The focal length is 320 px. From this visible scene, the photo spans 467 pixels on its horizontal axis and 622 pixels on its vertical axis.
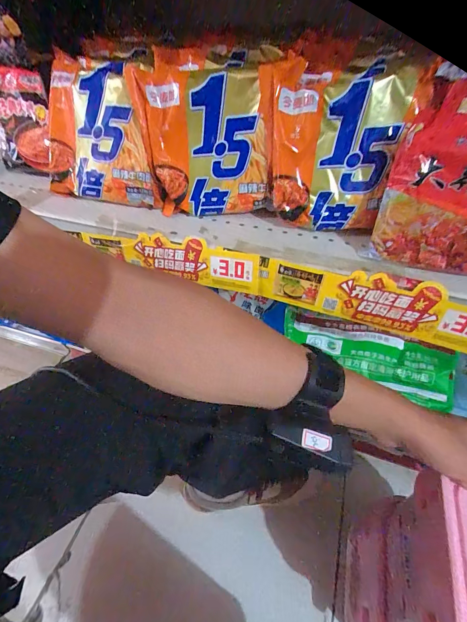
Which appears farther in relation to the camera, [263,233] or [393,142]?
[263,233]

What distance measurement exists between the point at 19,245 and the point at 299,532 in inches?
27.22

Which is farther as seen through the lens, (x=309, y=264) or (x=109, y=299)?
(x=309, y=264)

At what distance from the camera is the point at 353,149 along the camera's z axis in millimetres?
327

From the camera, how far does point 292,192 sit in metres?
0.35

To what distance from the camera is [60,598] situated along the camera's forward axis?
0.57m

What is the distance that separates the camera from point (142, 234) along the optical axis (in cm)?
38.4

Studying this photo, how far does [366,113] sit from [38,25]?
15.66 inches

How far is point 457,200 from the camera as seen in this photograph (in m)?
0.29

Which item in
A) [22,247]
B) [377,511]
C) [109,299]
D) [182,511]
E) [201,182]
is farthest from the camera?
[182,511]

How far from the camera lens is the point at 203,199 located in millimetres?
389

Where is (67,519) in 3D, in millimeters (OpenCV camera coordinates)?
(-181, 228, 346)

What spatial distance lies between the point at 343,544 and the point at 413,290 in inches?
21.02

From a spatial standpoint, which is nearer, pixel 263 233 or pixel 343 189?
pixel 343 189

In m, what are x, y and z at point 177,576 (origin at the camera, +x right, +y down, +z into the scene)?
(-0.107, 0.506, 0.603)

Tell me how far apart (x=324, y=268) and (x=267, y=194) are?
0.365 ft

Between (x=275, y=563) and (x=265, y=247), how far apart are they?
608 mm

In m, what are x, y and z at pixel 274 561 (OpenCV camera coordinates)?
(0.078, 0.480, 0.605)

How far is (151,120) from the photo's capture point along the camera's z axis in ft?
1.19

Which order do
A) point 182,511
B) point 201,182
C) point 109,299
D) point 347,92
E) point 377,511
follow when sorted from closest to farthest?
point 109,299 → point 347,92 → point 201,182 → point 377,511 → point 182,511

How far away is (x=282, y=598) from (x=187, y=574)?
181 millimetres

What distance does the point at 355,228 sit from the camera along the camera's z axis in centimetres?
35.8

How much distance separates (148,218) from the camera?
423 millimetres
